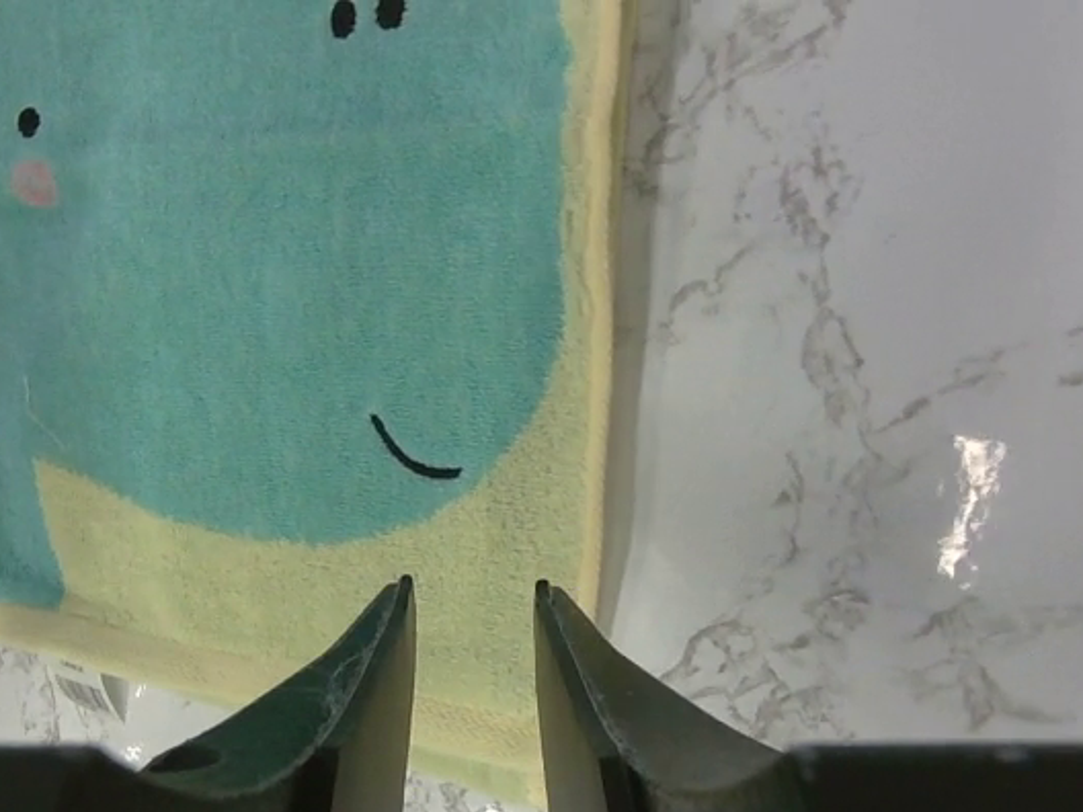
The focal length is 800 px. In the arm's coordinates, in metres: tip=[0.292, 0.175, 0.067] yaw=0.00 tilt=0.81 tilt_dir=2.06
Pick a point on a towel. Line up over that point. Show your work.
Towel: at (265, 257)
Where the gripper would land: (575, 542)
Gap right in the image ≈ -0.086 m
Gap up in the image ≈ 0.072 m
Image right, in the arm's axes = (cos(yaw), sin(yaw)) = (cos(0.00), sin(0.00)) = (1.000, 0.000)
Image up, in the arm's axes = (-sin(yaw), cos(yaw)) = (0.000, 1.000)
Move = gap right × image right + gap up × image up = -0.086 × (1.000, 0.000) + 0.072 × (0.000, 1.000) = (-0.086, 0.072) m
Goal = tip + move = (0.292, 0.175) + (-0.086, 0.072) = (0.206, 0.247) m
Length of the move = √((-0.086)² + 0.072²) = 0.112 m
Lined up already (within 0.02 m)? 0.112 ≥ 0.02, so no
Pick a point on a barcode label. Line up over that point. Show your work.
Barcode label: at (91, 698)
Where the gripper would land: (575, 542)
Gap right in the image ≈ -0.194 m
Gap up in the image ≈ -0.081 m
Image right, in the arm's axes = (cos(yaw), sin(yaw)) = (cos(0.00), sin(0.00)) = (1.000, 0.000)
Image up, in the arm's axes = (-sin(yaw), cos(yaw)) = (0.000, 1.000)
Move = gap right × image right + gap up × image up = -0.194 × (1.000, 0.000) + (-0.081) × (0.000, 1.000) = (-0.194, -0.081) m
Goal = tip + move = (0.292, 0.175) + (-0.194, -0.081) = (0.098, 0.094) m
Length of the move = √((-0.194)² + (-0.081)²) = 0.210 m
Lined up already (within 0.02 m)? 0.210 ≥ 0.02, so no
